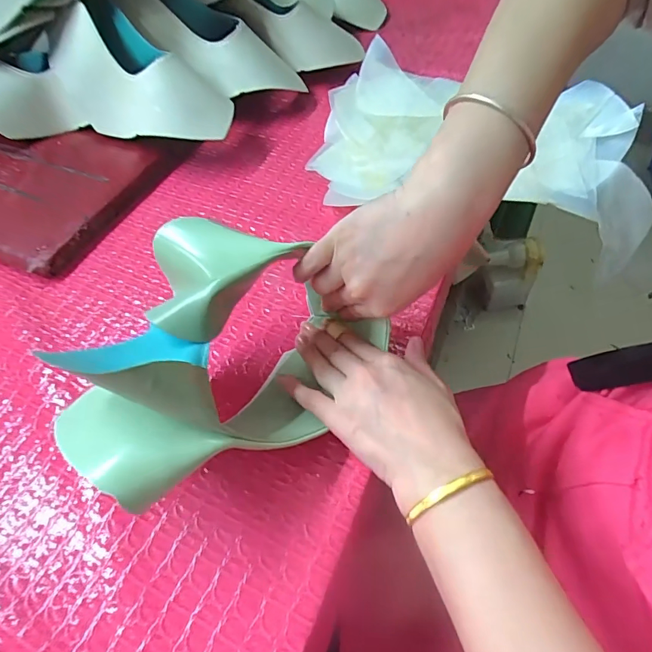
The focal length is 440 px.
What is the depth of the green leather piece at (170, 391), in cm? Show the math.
Endpoints: (172, 219), (170, 489)
True size ≈ 17.2 cm
Size in pixels = √((172 − 170)² + (489 − 219)²) = 270 px
Depth = focal length × true size ÷ size in pixels = 440 × 17.2 ÷ 270 = 28.0 cm
